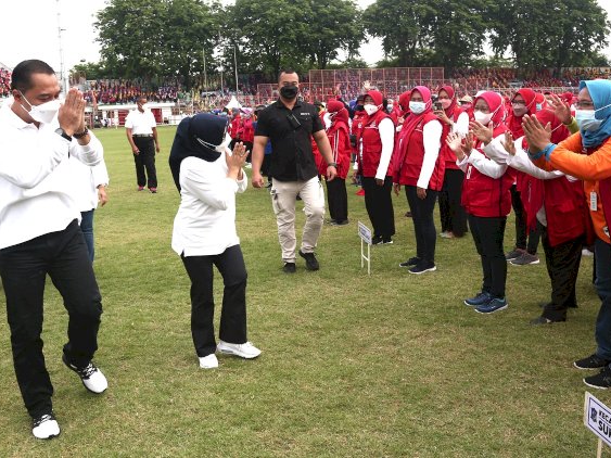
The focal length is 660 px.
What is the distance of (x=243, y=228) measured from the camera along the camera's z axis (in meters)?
10.1

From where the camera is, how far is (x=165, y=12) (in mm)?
62958

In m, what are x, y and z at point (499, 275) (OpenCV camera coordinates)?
(1.68, 0.40, 5.83)

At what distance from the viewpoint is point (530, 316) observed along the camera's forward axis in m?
5.72

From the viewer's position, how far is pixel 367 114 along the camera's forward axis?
9.36 m

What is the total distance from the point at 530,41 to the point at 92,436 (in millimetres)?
67867

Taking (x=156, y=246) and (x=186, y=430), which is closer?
(x=186, y=430)

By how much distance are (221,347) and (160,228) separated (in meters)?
5.73

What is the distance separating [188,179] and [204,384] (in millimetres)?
1395

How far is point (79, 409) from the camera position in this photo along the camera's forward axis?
13.4 ft

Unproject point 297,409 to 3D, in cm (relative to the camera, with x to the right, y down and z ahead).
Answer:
(-5, 110, 400)

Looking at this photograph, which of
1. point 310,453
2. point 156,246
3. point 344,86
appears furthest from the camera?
point 344,86

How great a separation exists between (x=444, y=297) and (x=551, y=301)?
1.02 m

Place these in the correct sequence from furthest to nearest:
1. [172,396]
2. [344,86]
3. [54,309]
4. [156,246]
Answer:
1. [344,86]
2. [156,246]
3. [54,309]
4. [172,396]

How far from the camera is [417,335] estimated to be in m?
5.28

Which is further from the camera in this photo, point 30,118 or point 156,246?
point 156,246

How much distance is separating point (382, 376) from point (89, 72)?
67960 mm

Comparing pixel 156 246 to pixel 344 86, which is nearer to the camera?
pixel 156 246

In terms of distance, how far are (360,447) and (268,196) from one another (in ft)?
32.5

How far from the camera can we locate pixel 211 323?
4715 mm

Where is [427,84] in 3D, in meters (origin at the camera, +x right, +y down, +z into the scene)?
(9.07, -10.84, 49.94)

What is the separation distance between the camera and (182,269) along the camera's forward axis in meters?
7.59

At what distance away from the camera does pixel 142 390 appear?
433cm
